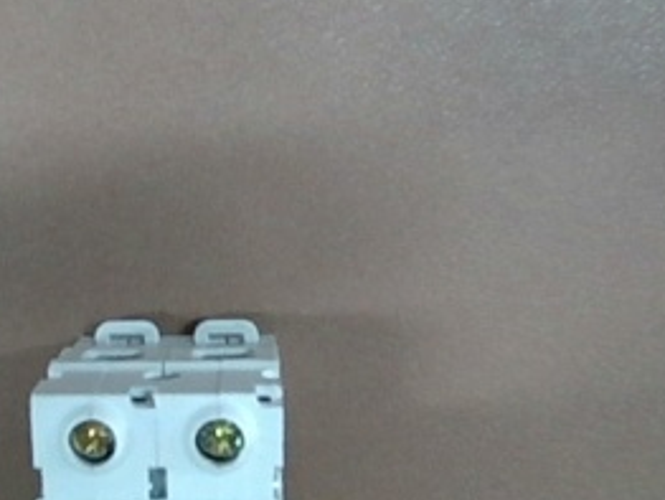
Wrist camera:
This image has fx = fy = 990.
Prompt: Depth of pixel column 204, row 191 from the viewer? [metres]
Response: About 0.172m.

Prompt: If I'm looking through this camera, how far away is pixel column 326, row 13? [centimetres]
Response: About 16.9cm.

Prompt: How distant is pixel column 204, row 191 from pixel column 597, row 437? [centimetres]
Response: About 8.4cm.

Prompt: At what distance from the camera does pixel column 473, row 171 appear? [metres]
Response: About 0.176m.

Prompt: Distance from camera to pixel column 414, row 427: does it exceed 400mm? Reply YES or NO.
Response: NO.

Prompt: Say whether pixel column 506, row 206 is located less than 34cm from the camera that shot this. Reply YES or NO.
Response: YES.

